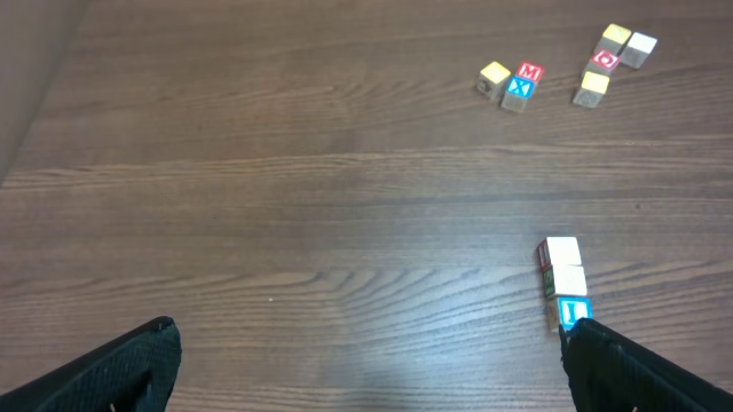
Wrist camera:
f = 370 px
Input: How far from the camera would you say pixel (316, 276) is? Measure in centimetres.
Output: 43 centimetres
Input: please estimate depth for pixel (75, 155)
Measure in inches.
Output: 21 inches
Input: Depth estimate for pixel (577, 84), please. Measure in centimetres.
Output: 52 centimetres
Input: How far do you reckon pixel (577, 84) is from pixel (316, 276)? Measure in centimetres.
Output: 44 centimetres
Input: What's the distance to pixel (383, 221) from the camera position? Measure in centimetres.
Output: 45 centimetres
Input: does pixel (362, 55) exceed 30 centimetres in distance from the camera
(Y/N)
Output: Y
